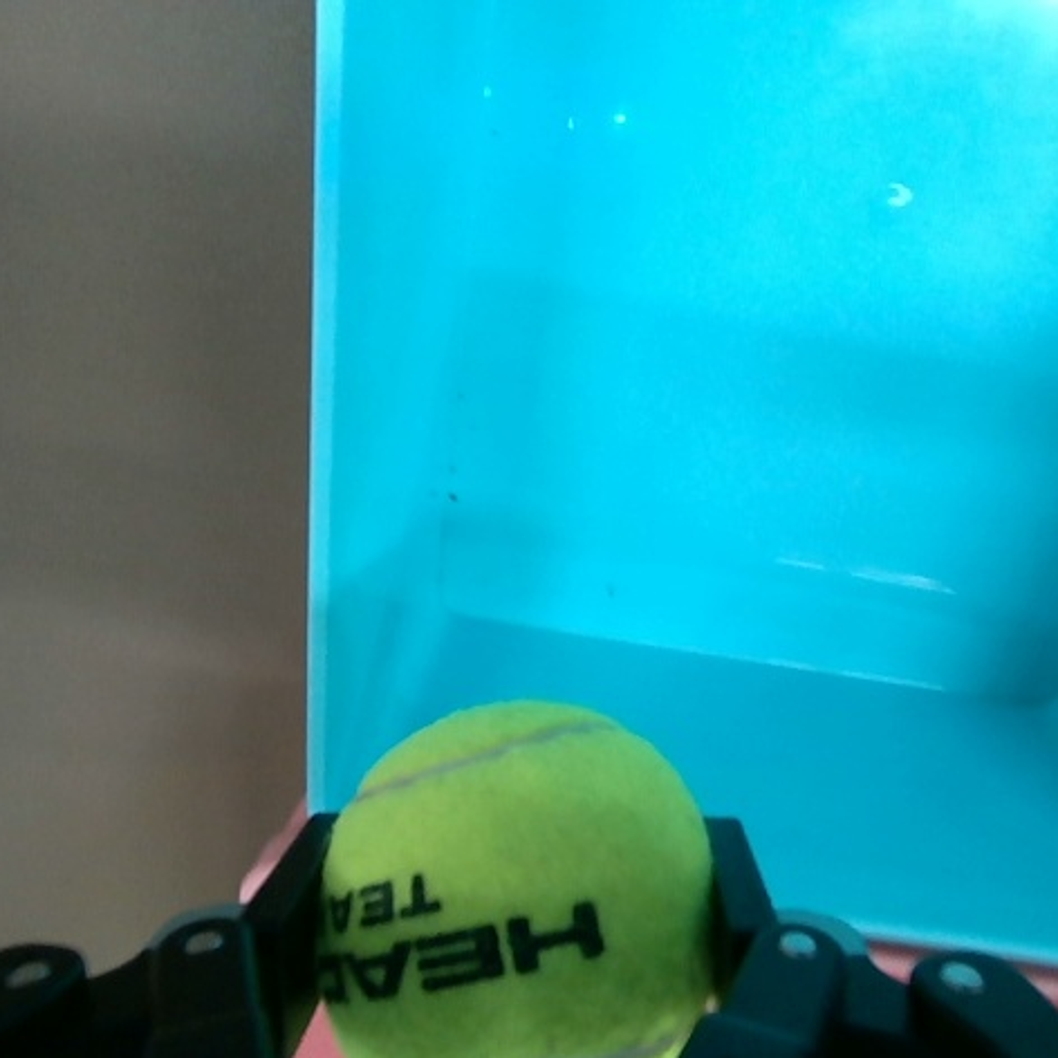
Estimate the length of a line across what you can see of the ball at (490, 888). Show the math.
True span: about 5.8 cm
Edge pixels: (323, 888), (711, 888)
Apparent span = 711 - 323 = 388 px
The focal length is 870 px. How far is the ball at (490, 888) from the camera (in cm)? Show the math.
Distance = focal length * true span / apparent span = 870 * 5.8 / 388 = 13.0 cm
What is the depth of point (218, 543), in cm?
28.8
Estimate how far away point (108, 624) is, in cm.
30.5
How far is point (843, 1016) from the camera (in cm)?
10.0
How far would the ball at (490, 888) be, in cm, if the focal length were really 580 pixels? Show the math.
Distance = focal length * true span / apparent span = 580 * 5.8 / 388 = 8.7 cm
